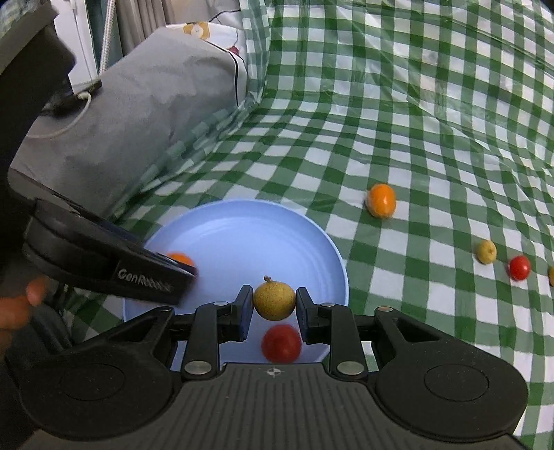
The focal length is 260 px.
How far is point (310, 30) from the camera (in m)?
0.416
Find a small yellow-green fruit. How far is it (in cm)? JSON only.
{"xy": [274, 297], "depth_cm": 13.1}
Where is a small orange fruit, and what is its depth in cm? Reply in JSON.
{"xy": [380, 202], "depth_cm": 28.1}
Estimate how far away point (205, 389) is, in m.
0.049
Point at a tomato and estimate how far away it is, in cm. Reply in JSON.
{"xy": [281, 344], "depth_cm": 17.7}
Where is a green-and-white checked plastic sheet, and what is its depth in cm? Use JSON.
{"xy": [428, 99], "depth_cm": 39.9}
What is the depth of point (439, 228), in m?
0.269
